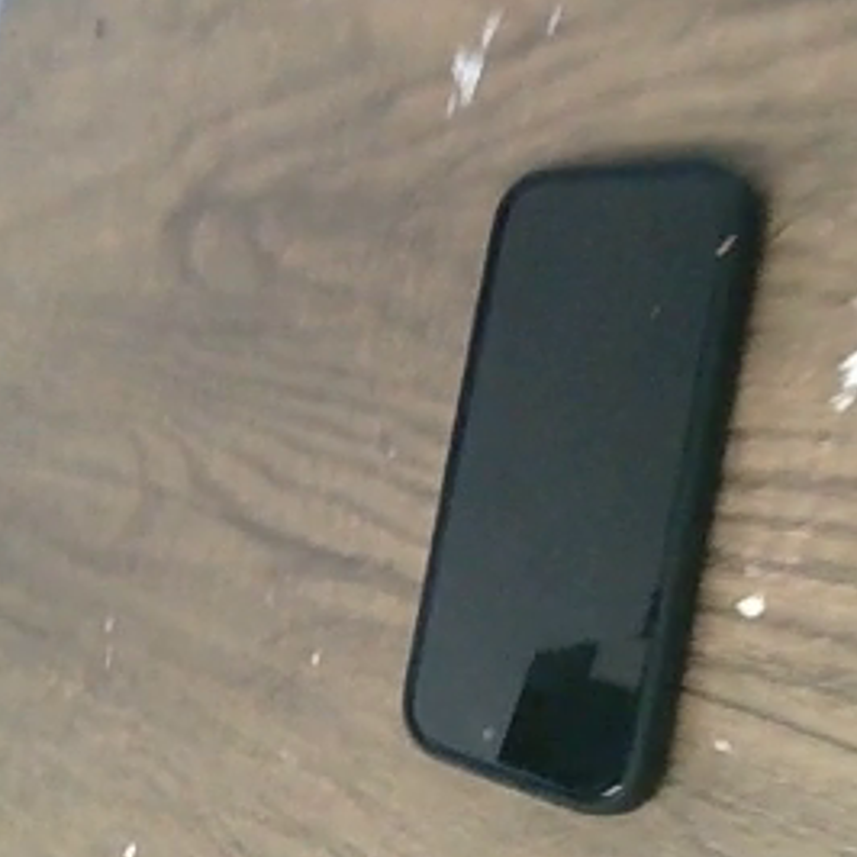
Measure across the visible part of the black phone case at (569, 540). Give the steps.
Physical size ≈ 15.3 cm
Endpoints: (523, 791), (639, 160)
Apparent size = √((639 − 523)² + (791 − 160)²) = 642 px
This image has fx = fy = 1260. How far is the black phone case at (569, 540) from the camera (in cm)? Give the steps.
Distance from the camera = focal length × physical size ÷ apparent size = 1260 × 15.3 ÷ 642 = 30.0 cm
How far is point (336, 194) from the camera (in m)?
0.400
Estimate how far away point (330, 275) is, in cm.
39.5
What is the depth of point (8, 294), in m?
0.551
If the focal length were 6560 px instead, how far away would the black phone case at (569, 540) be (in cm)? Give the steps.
Distance from the camera = focal length × physical size ÷ apparent size = 6560 × 15.3 ÷ 642 = 156.3 cm
